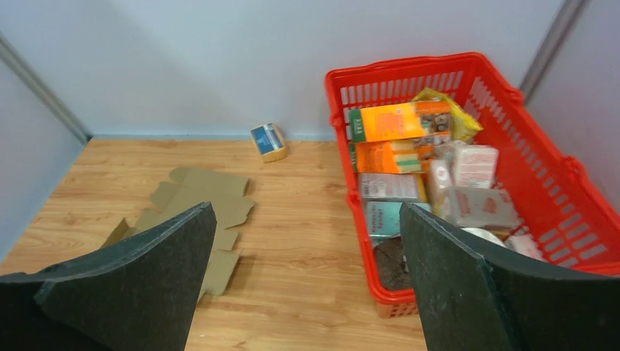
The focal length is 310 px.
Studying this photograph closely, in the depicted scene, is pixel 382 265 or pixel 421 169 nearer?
pixel 382 265

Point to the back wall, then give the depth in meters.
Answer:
(256, 73), 0.736 meters

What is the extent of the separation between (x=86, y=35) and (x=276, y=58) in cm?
43.6

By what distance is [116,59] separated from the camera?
74.4 centimetres

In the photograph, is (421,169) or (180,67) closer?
(421,169)

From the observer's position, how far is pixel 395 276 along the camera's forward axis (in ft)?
1.54

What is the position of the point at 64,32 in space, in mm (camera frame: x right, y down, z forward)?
(-549, -320, 704)

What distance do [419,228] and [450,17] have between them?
2.008 ft

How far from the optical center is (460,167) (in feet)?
1.93

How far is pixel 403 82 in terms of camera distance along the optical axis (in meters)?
0.65

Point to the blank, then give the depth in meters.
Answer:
(307, 208), 0.714 meters

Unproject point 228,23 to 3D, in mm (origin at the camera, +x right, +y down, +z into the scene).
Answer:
(-162, -312, 647)

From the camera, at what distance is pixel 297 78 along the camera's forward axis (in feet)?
2.41

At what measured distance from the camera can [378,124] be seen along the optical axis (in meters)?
0.60

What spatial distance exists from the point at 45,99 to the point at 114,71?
245 mm

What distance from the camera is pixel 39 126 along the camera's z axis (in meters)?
0.84

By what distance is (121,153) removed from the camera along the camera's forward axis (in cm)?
88.6

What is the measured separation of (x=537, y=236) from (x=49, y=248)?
99.1cm
